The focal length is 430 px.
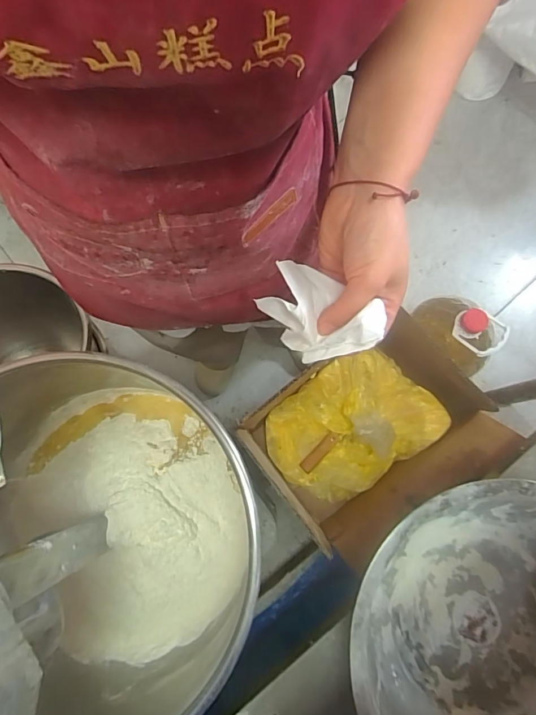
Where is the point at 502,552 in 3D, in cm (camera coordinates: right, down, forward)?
(31.1, 25.8, 57.1)

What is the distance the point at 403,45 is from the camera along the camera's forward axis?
0.27 meters

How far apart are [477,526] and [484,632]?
0.13 metres

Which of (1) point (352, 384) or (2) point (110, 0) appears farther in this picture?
(1) point (352, 384)

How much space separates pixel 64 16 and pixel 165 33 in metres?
0.04

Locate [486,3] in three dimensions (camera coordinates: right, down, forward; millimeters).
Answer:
(138, -223, 271)

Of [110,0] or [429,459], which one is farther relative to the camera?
[429,459]

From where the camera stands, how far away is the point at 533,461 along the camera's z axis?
59.7 cm

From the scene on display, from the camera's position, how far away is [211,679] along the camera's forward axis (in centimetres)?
44.8

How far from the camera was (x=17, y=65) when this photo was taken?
20.6cm

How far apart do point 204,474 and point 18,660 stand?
392 millimetres

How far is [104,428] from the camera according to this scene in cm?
74.5

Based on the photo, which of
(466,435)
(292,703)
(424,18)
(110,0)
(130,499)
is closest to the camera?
(110,0)

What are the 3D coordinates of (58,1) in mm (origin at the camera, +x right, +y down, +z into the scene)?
(-84, -143, 173)

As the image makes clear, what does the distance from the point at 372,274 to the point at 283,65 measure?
0.13 metres

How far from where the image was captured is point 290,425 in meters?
0.90

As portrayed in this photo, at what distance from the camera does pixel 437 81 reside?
0.899ft

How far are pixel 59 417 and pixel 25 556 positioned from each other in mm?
327

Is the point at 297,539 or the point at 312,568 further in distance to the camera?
the point at 297,539

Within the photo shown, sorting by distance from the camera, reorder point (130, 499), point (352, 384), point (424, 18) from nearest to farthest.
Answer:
point (424, 18)
point (130, 499)
point (352, 384)

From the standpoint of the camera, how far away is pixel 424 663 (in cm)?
54.2

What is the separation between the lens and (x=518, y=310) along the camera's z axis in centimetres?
113.1

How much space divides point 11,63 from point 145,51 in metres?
0.07
